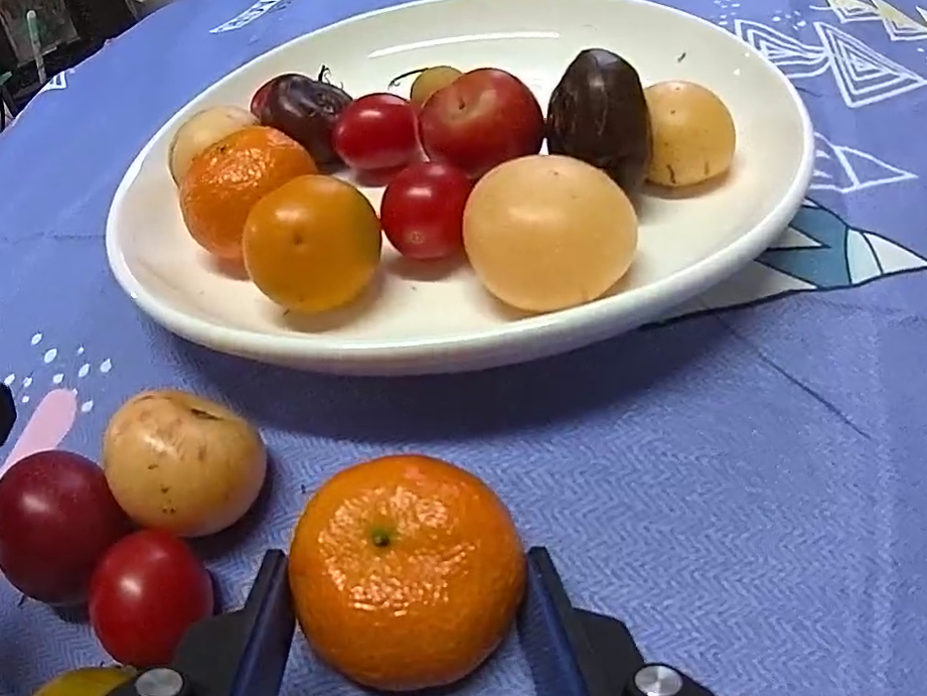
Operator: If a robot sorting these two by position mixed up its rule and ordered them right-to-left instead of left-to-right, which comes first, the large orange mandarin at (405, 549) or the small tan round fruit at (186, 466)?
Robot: the large orange mandarin
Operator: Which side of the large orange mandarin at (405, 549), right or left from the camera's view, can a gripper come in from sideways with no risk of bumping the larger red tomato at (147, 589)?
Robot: right
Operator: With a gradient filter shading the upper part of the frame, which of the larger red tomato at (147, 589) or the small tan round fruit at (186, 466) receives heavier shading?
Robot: the small tan round fruit
